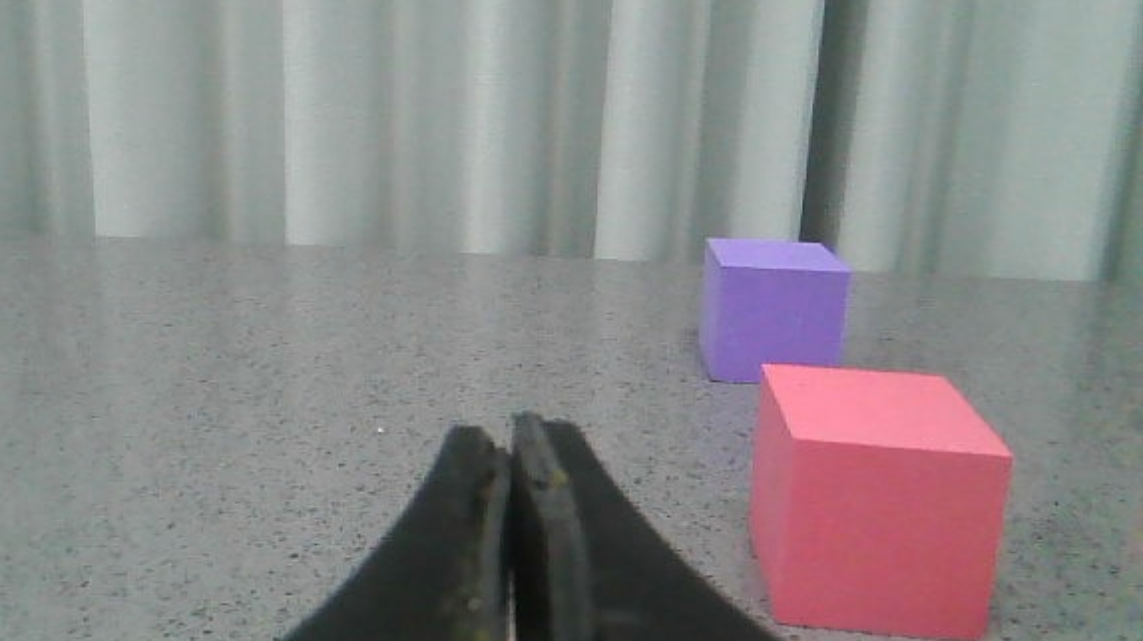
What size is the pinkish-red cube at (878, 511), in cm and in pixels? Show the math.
Actual size ≈ 8.2 cm
Endpoints: (869, 630), (889, 372)
Size in pixels = √((889 - 869)² + (630 - 372)²) = 259 px
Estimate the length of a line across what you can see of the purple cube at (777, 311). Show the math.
Actual size ≈ 6.7 cm
Endpoints: (702, 307), (844, 316)
Size in pixels = √((844 - 702)² + (316 - 307)²) = 142 px
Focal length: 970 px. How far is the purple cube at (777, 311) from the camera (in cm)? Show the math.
Distance = focal length × actual size / size in pixels = 970 × 6.7 / 142 = 45.8 cm
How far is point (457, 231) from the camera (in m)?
0.74
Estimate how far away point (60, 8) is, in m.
0.71
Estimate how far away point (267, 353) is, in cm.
50.4
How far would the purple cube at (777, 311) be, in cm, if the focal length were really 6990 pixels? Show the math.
Distance = focal length × actual size / size in pixels = 6990 × 6.7 / 142 = 329.8 cm
